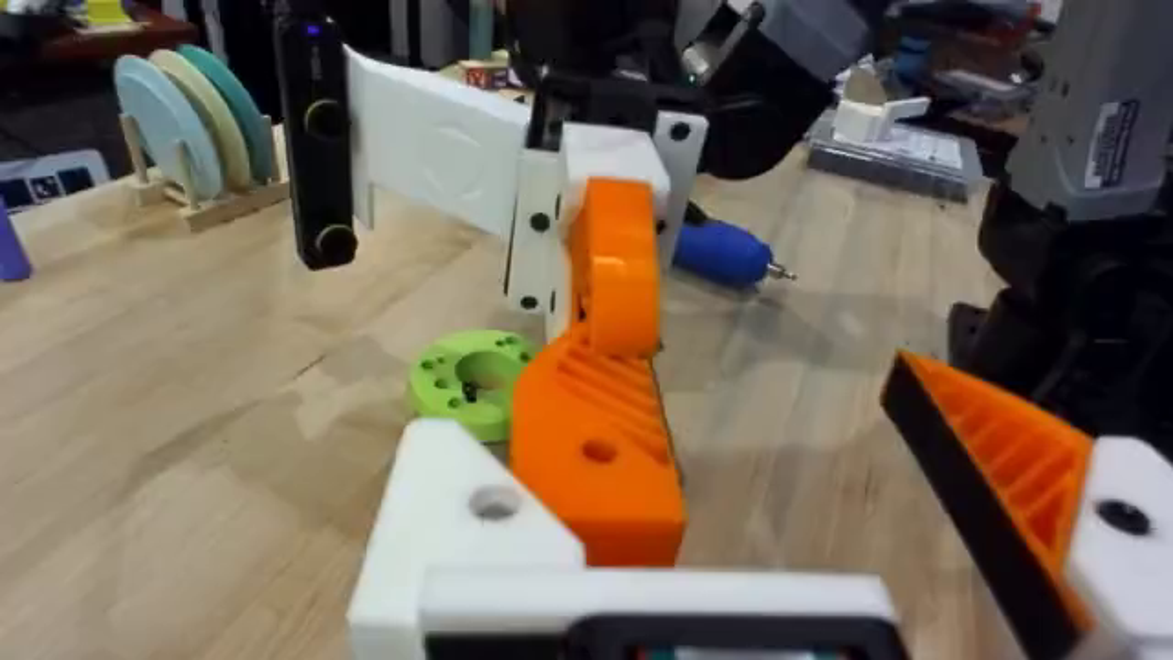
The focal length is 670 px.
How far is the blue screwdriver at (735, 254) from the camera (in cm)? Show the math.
Physical size ≈ 4.6 cm
Opposite edges: (722, 284), (747, 231)
Size in pixels = sqrt((747 - 722)^2 + (284 - 231)^2) = 59 px
Distance = focal length * physical size / size in pixels = 670 * 4.6 / 59 = 52.2 cm
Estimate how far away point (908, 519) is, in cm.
37.4
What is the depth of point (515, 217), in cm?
26.5
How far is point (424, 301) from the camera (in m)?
0.490
